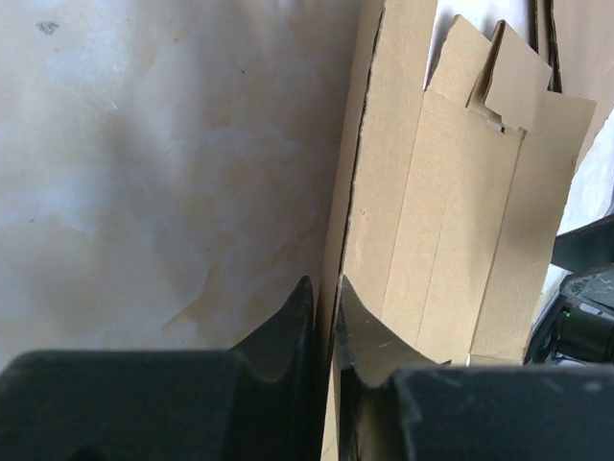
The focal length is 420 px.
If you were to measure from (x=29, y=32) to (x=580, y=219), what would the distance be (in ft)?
1.948

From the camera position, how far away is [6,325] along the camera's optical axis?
11.1 cm

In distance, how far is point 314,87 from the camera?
0.535ft

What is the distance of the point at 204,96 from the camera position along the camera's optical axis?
13.3 centimetres

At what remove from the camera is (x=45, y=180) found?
10.9cm

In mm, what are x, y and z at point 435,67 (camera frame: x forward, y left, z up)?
(209, -66, 83)

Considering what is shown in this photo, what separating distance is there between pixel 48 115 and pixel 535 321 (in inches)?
20.22

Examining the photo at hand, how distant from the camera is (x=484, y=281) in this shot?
29.9 cm

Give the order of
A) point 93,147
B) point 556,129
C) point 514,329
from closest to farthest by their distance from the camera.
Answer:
point 93,147
point 556,129
point 514,329

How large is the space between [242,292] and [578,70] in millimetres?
349

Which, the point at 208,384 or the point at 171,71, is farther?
the point at 171,71

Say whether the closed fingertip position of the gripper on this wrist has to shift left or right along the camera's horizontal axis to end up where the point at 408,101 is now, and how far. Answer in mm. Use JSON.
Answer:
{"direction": "right", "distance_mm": 43}

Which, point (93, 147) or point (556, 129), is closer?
point (93, 147)

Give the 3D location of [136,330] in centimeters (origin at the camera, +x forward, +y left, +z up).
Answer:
(13.7, 5.5, -3.3)

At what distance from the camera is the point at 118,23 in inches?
4.39

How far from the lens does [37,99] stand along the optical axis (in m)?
0.104

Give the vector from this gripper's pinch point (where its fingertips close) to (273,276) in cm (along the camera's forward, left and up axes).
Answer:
(2.3, 2.0, 0.0)

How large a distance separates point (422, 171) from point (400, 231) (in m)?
0.035

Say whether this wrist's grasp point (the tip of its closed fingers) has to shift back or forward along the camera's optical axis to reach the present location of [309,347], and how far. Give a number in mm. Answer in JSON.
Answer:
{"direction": "back", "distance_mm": 47}

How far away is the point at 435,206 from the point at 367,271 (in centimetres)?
6.4

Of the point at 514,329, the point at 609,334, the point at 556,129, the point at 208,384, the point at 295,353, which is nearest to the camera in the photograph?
the point at 208,384

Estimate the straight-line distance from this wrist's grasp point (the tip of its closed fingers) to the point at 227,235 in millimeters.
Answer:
39

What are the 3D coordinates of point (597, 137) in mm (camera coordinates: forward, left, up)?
(478, -348, 111)

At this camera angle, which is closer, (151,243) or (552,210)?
(151,243)

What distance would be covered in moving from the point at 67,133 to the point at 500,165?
25.7 centimetres

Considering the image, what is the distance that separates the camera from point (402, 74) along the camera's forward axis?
19.2 cm

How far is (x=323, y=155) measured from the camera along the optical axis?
0.175m
